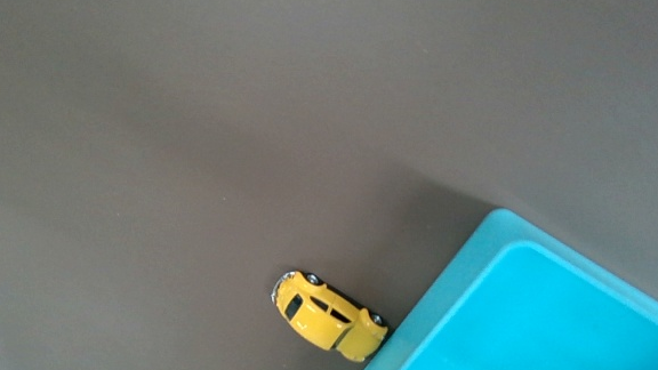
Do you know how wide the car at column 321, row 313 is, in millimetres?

about 50 mm

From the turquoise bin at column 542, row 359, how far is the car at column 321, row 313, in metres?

about 0.200 m

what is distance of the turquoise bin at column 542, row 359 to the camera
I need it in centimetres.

about 38.8 cm

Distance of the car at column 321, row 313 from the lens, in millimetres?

about 382 mm

